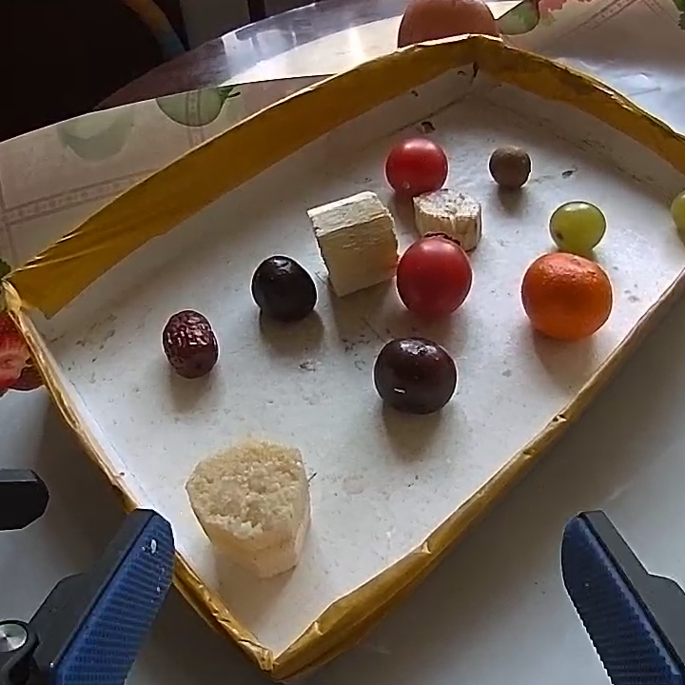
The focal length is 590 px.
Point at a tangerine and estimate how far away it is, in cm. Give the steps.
Pixel: (568, 294)
Edges: (566, 253), (566, 340)
Apparent size = 340 - 253 = 87 px
Physical size ~ 3.3 cm
Depth = focal length * physical size / apparent size = 590 * 3.3 / 87 = 22.4 cm
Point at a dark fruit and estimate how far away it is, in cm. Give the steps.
Pixel: (415, 371)
Edges: (374, 375), (456, 375)
Apparent size = 456 - 374 = 82 px
Physical size ~ 2.8 cm
Depth = focal length * physical size / apparent size = 590 * 2.8 / 82 = 20.1 cm
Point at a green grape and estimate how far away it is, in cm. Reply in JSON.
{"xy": [578, 225], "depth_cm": 24.1}
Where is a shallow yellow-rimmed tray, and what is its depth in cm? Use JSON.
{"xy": [399, 483], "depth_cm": 19.0}
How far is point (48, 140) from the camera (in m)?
0.260
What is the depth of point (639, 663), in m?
0.076
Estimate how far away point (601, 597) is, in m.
0.093
